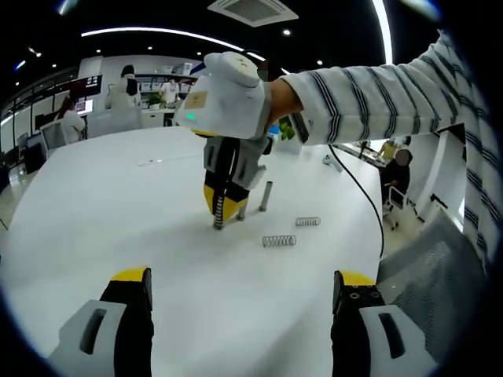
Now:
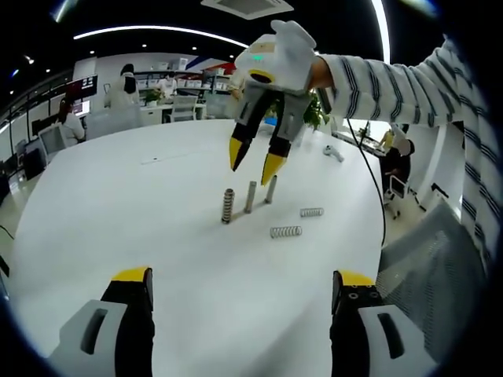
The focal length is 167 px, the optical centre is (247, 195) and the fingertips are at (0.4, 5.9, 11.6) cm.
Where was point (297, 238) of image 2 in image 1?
[292, 248]
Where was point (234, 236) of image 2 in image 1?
[228, 243]
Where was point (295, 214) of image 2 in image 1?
[290, 223]
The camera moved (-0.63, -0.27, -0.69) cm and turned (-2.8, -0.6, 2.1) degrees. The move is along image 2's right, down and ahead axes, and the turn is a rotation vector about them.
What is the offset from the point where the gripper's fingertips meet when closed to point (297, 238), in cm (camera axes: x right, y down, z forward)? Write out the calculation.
In image 1: (292, 248)
Lens distortion: small
With the camera's turn undone = (292, 248) rotated by (2.8, 0.6, -2.1) degrees = (295, 238)
Disparity in x = 295 - 297 = -2 px, too small to triangulate
Estimated depth ≈ 25.5 cm
Right of the camera ≈ 8.2 cm
Down from the camera ≈ 7.0 cm
Offset = (right, down, depth) - fingertips = (8.2, 7.0, 25.5) - (0.4, 5.9, 11.6) = (7.8, 1.1, 13.9) cm
Between the fingers? no
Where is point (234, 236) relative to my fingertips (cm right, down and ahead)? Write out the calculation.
In image 1: (228, 243)
Lens distortion: small
With the camera's turn undone = (228, 243) rotated by (2.8, 0.6, -2.1) degrees = (232, 235)
Disparity in x = 232 - 234 = -2 px, too small to triangulate
Estimated depth ≈ 24.1 cm
Right of the camera ≈ -1.9 cm
Down from the camera ≈ 6.1 cm
Offset = (right, down, depth) - fingertips = (-1.9, 6.1, 24.1) - (0.4, 5.9, 11.6) = (-2.3, 0.2, 12.5) cm
Between the fingers? no
